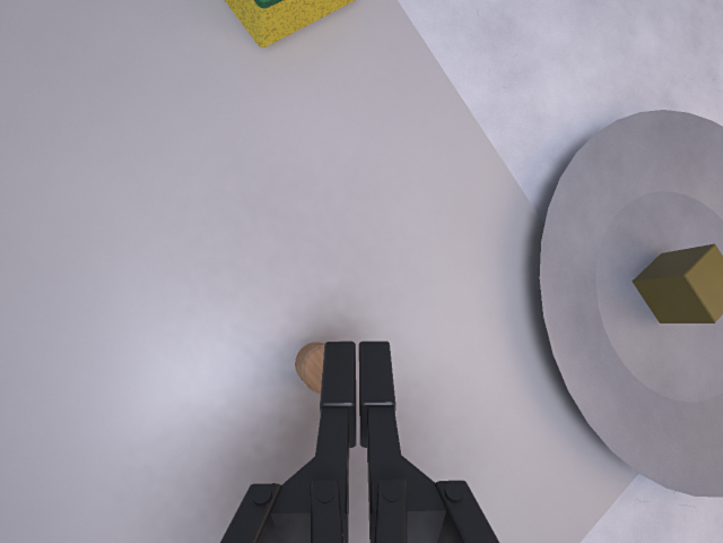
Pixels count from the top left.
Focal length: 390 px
Compared with the jaws, the spot at pixel [406, 454] is off to the right.
The approach depth from the fingertips to the cylinder is about 0.020 metres.
The distance from the camera to the spot at pixel [649, 507] comes out to 0.247 metres.
The picture puts the cube at [684, 285] at a depth of 0.232 metres.
The distance separating the plate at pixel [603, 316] from the fingertips is 0.190 metres.
The left-right offset of the cube at [684, 285] with respect to the end effector is 0.193 metres right.
The lateral offset of the cylinder from the gripper fingertips is 0.020 metres left.
